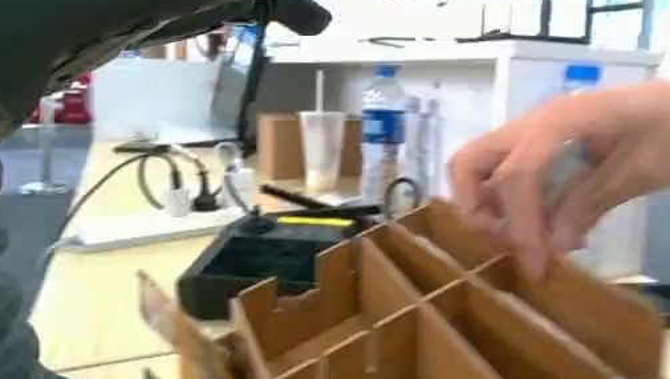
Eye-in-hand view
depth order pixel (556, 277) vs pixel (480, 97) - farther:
Pixel (480, 97).
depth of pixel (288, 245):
53.7 cm.
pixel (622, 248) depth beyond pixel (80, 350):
12.8 cm.
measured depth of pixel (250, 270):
51.6 cm.
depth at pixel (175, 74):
168.6 cm.
